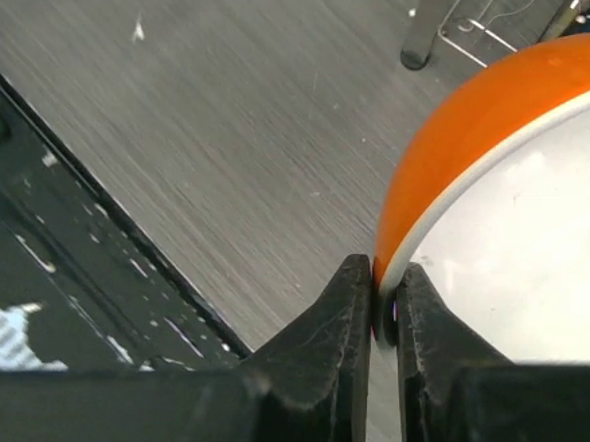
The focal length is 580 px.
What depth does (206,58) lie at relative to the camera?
0.475 m

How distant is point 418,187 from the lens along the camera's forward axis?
0.118 m

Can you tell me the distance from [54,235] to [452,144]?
1.342 ft

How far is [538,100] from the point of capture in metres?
0.105

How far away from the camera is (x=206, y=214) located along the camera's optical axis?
0.462 meters

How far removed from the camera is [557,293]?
17.9 cm

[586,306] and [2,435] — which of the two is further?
[586,306]

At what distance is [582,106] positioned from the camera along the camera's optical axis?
99mm

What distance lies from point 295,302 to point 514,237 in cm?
29.1

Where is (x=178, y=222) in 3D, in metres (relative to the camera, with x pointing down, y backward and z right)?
(0.001, -0.463, -0.086)

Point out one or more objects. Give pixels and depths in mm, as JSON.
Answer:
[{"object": "orange bowl", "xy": [586, 196], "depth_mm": 167}]

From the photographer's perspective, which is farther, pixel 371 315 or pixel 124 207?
pixel 124 207

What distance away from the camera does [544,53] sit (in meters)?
0.119

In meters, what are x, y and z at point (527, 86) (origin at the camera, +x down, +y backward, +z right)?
(-0.027, -0.111, 0.047)

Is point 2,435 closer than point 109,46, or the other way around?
point 2,435

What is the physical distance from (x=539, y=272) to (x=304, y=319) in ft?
0.353

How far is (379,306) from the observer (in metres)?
0.107

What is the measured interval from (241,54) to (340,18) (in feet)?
0.280
